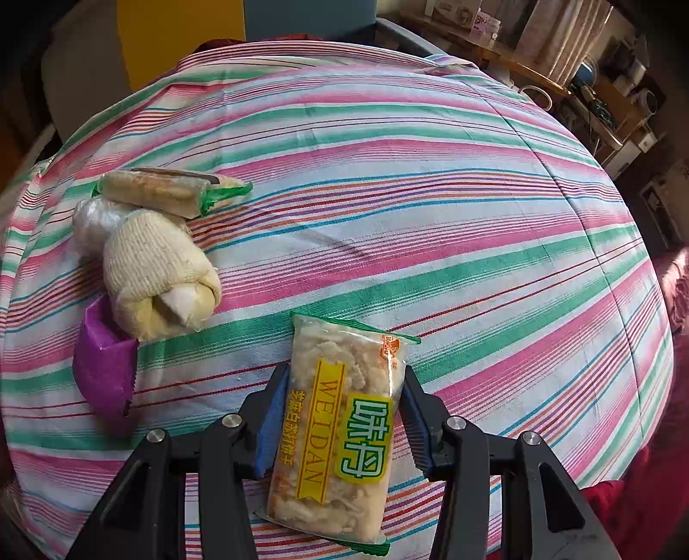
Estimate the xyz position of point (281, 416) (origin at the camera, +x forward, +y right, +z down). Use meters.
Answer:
(0.094, -0.024, 0.044)

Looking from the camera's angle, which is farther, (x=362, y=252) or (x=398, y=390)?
(x=362, y=252)

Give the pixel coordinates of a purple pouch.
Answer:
[103,371]

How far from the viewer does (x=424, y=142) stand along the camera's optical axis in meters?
0.188

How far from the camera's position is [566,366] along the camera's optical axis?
13.2cm

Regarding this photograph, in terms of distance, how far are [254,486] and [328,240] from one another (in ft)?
0.449

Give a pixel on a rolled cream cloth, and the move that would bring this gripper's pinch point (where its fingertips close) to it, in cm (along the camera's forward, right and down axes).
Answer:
(155, 276), offset (-3.9, -7.9, -4.7)

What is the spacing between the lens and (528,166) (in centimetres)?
20.0

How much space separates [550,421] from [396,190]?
0.611ft

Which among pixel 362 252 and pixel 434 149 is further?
pixel 434 149

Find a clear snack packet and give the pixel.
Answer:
[340,422]

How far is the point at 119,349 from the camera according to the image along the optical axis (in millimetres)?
86

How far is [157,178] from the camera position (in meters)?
0.110

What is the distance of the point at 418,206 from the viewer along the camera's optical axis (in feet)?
0.530

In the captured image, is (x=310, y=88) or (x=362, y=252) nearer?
(x=362, y=252)

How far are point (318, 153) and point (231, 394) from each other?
0.168 meters

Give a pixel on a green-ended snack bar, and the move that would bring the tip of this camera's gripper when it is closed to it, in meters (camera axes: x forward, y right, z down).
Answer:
(168,192), offset (-0.019, -0.094, -0.095)

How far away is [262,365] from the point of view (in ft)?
0.399

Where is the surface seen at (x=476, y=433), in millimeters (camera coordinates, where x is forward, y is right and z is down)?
(70, 43, 42)

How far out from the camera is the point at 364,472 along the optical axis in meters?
0.087

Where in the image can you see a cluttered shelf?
(603, 86)

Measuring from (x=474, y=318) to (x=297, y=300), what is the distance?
99mm
